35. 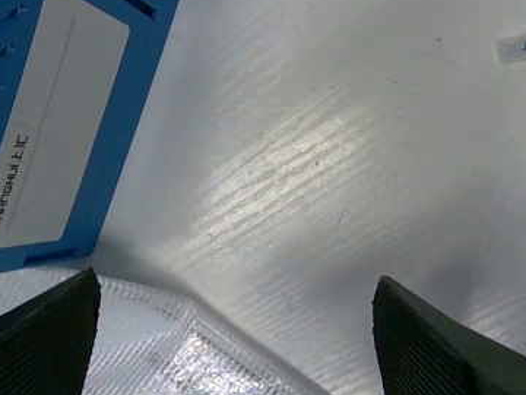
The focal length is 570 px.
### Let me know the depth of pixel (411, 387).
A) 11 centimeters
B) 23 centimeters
A

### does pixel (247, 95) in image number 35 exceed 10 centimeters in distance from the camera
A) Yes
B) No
A

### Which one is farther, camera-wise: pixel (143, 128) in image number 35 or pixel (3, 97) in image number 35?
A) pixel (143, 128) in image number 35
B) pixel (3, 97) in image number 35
A

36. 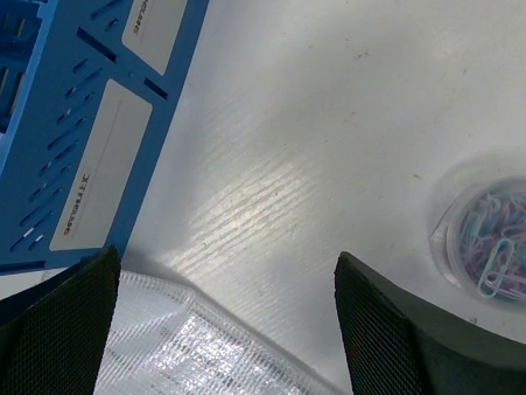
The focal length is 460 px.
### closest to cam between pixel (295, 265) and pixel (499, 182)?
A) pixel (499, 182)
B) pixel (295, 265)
A

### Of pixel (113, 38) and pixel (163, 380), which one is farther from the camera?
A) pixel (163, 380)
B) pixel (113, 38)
A

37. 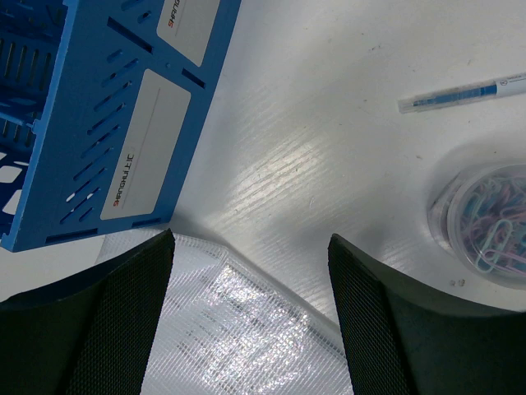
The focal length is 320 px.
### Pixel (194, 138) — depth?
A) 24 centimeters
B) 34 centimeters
A

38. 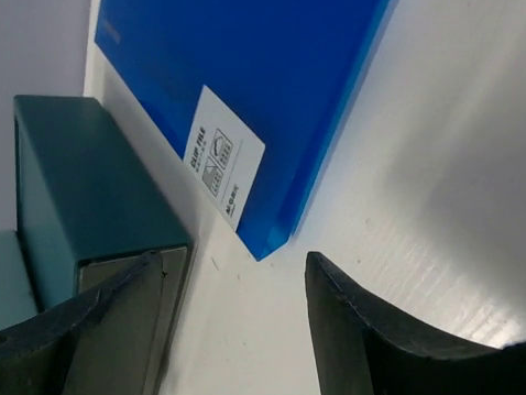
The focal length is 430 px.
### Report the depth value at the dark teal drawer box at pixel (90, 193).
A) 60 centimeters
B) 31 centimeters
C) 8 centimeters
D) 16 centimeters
B

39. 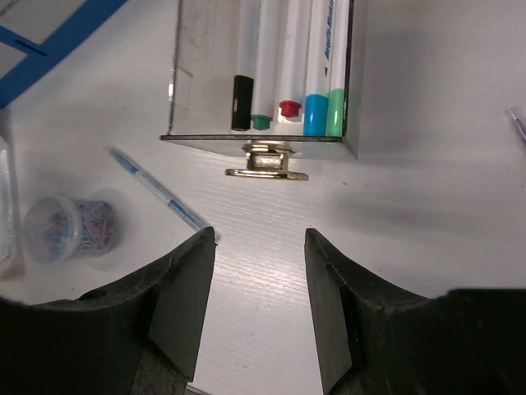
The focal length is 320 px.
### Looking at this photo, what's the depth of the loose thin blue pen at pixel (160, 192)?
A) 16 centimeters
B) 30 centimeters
B

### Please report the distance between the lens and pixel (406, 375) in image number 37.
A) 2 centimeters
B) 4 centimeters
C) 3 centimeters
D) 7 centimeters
D

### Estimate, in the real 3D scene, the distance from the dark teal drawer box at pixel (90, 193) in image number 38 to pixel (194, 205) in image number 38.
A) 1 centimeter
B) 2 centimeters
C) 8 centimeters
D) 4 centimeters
C

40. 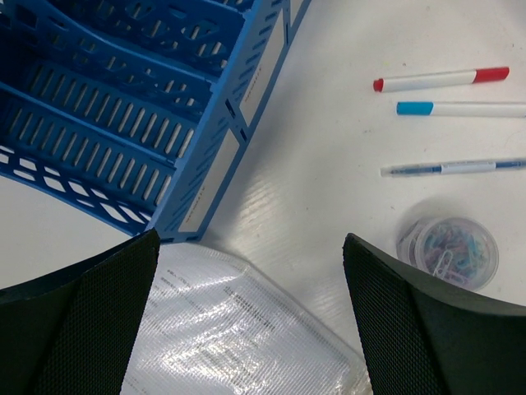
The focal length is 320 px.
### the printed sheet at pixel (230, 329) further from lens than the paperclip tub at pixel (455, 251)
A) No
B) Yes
B

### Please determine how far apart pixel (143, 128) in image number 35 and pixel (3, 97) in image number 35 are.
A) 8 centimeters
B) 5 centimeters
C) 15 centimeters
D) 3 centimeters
A

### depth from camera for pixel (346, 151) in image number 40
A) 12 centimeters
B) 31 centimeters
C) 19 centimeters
B

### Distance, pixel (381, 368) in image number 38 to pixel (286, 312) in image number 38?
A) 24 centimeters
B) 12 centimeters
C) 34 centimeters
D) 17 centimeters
D

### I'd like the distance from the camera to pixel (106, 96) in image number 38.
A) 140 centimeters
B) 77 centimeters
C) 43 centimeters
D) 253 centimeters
C

